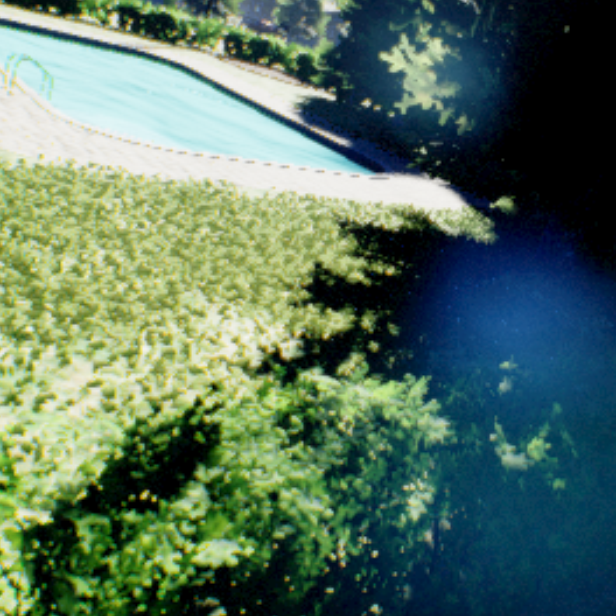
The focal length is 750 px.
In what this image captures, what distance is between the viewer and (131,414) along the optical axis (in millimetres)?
7677

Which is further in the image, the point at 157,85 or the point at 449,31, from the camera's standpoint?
the point at 157,85

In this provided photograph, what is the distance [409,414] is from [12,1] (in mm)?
41935

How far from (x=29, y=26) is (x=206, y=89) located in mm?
7767

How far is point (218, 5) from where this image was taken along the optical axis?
7105cm

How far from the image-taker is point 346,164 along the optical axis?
25934mm

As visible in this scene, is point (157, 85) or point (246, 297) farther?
point (157, 85)

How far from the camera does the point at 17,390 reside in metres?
7.72

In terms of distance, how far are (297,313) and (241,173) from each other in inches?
317

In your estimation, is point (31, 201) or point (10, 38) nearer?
point (31, 201)

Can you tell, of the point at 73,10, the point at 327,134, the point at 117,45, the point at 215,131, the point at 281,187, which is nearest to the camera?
the point at 281,187

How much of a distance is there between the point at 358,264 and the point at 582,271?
6583 mm

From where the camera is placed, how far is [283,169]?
19.8m

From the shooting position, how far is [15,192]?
12684 millimetres

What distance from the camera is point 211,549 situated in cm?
365

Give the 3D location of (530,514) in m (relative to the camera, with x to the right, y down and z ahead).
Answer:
(1.56, 1.43, 5.29)

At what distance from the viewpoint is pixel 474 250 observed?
1679 cm

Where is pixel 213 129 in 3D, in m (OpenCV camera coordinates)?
(-4.07, -7.93, 33.70)

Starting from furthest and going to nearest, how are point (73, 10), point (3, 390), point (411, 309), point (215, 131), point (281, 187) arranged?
point (73, 10)
point (215, 131)
point (281, 187)
point (411, 309)
point (3, 390)

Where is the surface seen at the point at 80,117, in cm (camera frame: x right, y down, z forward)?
(-917, -800, 3266)

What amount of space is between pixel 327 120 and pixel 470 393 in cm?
2685

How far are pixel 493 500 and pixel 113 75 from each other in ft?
118

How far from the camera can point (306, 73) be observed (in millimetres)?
46763
